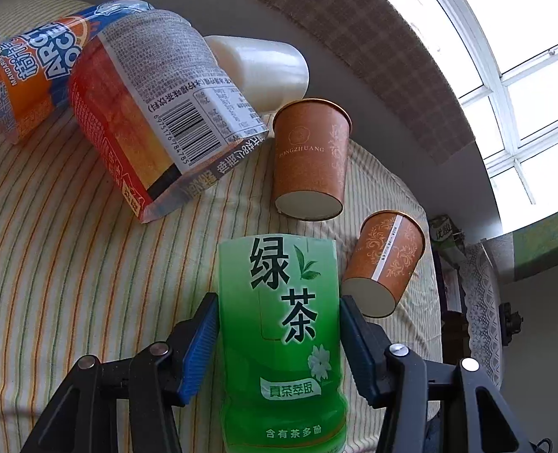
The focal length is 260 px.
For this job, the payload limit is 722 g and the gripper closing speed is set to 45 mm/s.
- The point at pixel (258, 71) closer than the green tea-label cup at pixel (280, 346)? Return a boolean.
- False
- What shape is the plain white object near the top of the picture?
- It is roughly cylindrical.
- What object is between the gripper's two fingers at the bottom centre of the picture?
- It is a green bottle with Chinese writing on it.
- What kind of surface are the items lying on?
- They are on a table covered with a striped cloth.
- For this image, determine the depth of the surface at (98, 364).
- 0.062 m.
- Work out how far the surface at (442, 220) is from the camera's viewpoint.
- 0.740 m.
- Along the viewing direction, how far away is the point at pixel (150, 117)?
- 0.084 m.
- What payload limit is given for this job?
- 722 g
